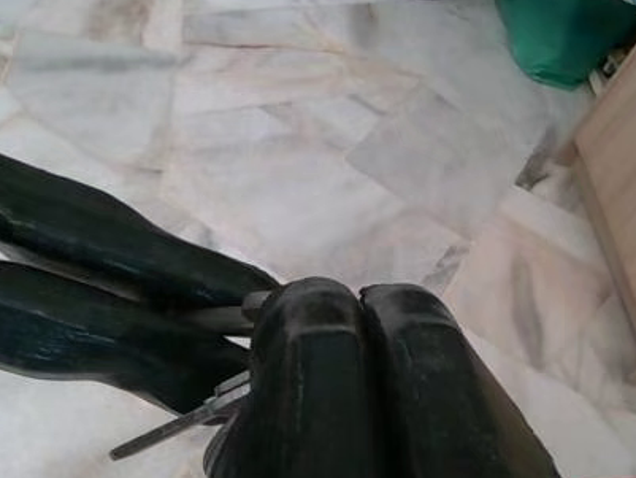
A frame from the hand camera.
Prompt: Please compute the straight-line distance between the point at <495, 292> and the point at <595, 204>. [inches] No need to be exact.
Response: 12

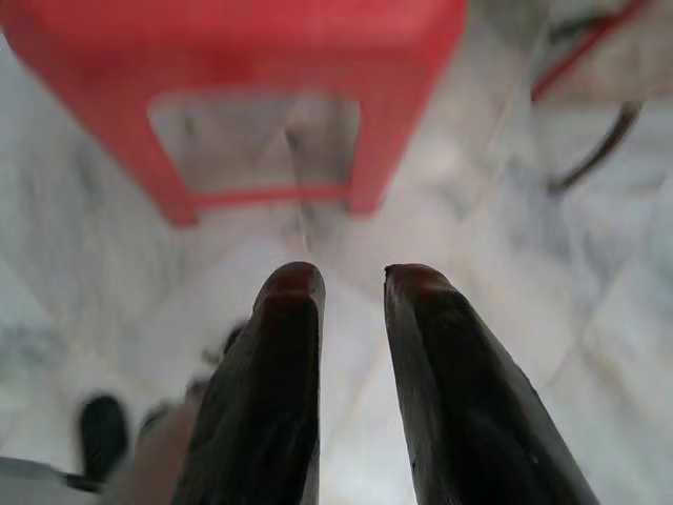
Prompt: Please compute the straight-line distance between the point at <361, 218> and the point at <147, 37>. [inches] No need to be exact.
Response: 19

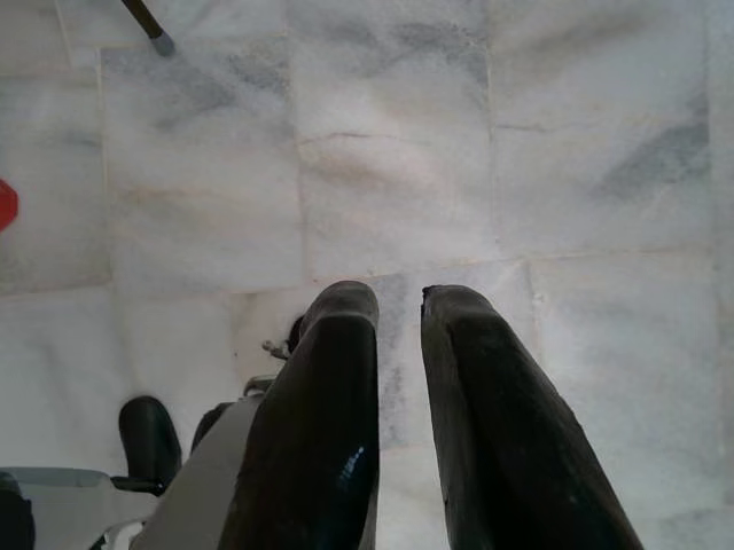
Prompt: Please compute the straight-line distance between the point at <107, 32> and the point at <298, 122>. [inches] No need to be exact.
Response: 12

